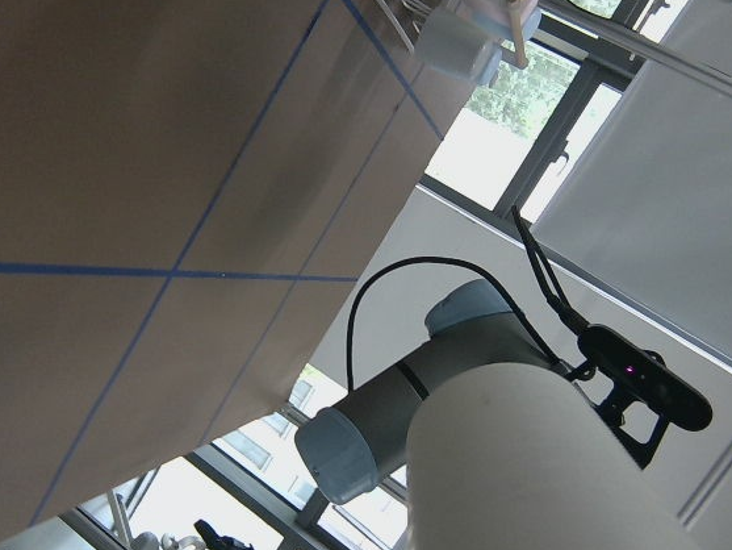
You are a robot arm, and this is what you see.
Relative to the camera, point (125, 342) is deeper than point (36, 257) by 20.7 cm.
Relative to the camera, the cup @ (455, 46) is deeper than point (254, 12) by 18.2 cm.
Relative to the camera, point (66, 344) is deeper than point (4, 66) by 22.7 cm.
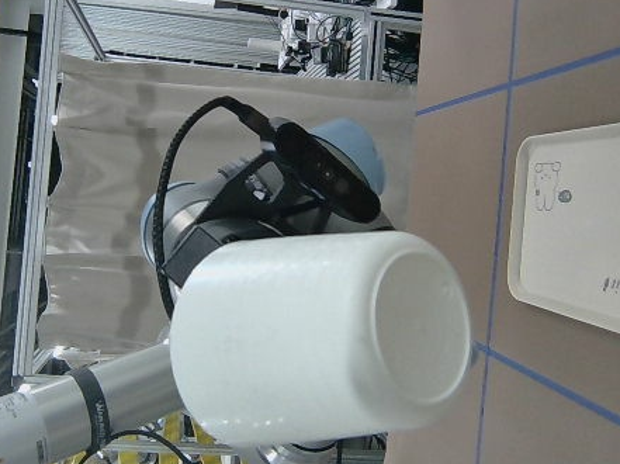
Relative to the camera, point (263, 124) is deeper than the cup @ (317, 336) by 15.7 cm.
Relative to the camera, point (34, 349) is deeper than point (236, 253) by 159.9 cm.
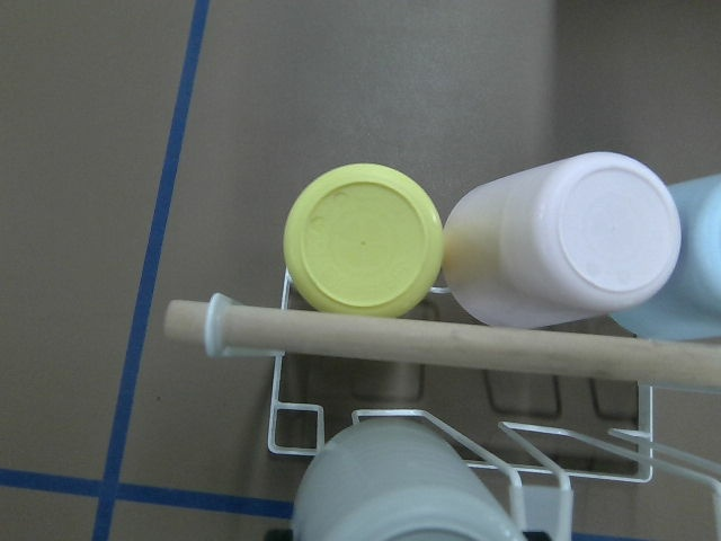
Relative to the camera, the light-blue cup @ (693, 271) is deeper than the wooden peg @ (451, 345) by 2.7 cm.
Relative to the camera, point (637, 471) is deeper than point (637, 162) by 13.0 cm.
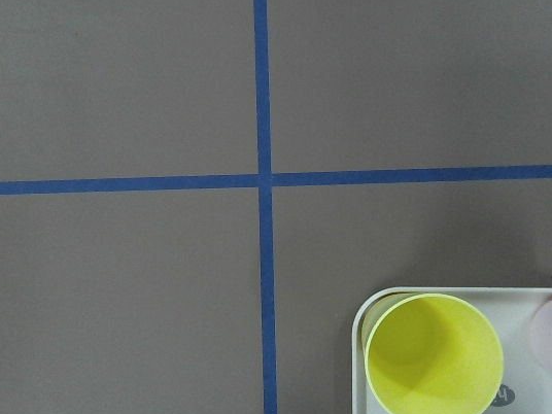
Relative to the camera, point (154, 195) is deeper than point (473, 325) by 6.3 cm.
